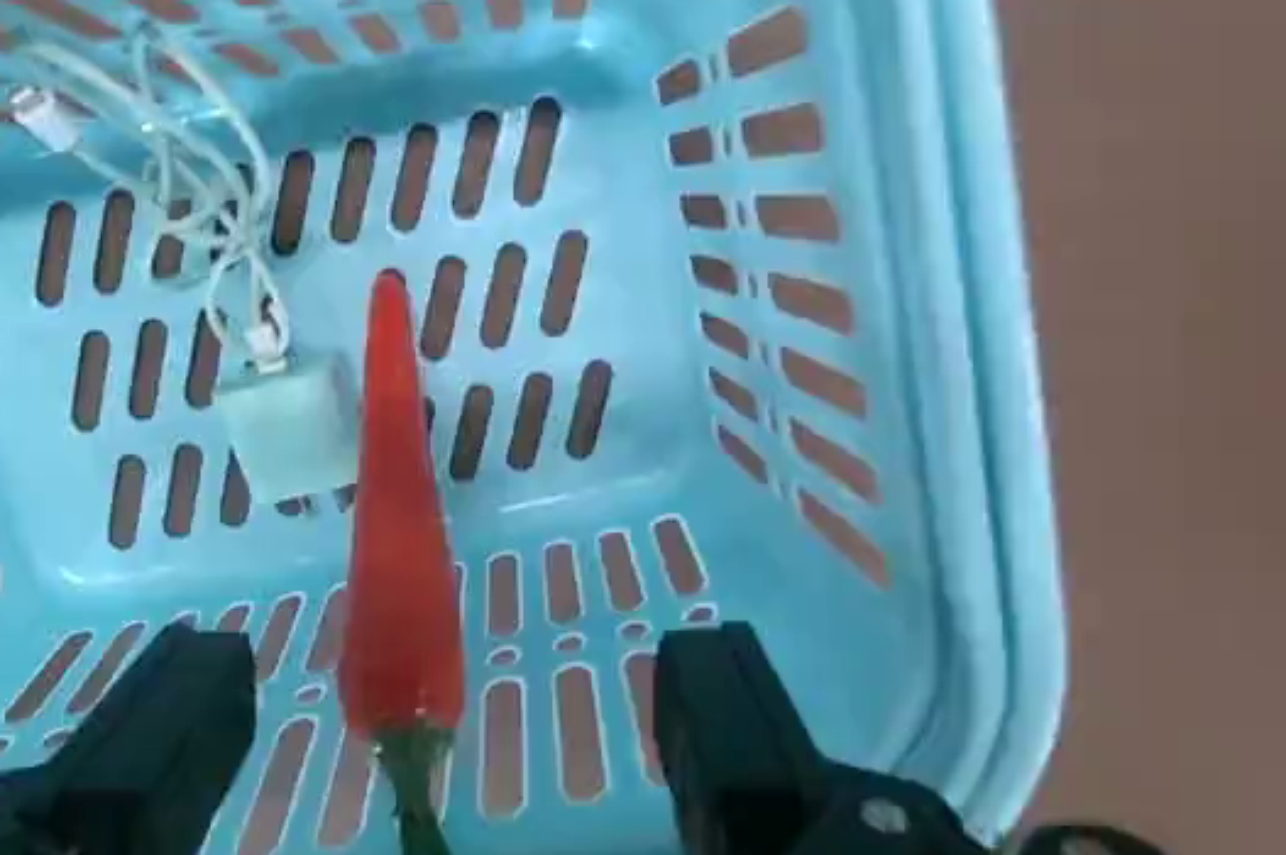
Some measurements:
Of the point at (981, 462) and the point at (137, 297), the point at (981, 462) is higher.
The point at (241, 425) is 2.7 cm above the tabletop.
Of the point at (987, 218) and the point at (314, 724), the point at (987, 218) is higher.
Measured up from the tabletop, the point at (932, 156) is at 17.9 cm.
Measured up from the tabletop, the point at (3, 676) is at 5.3 cm.
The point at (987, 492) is 17.7 cm above the tabletop.
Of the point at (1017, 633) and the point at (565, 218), the point at (565, 218) is lower.
